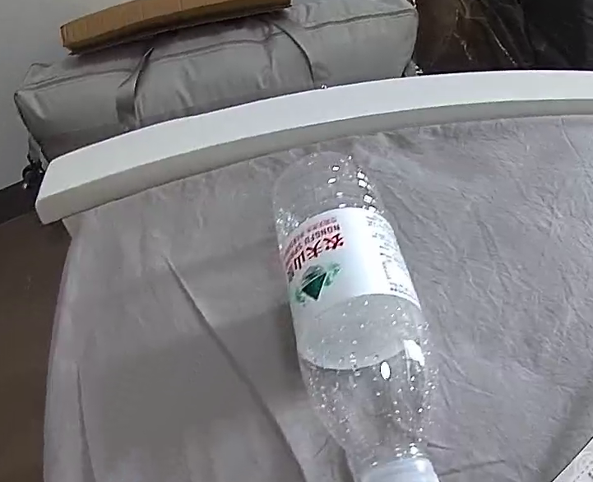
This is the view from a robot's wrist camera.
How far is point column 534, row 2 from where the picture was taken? 951 millimetres
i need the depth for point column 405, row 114 403 millimetres
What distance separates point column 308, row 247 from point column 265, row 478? 114 millimetres
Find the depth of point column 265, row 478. 220 millimetres
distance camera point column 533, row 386 240 millimetres
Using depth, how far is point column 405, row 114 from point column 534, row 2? 823 millimetres
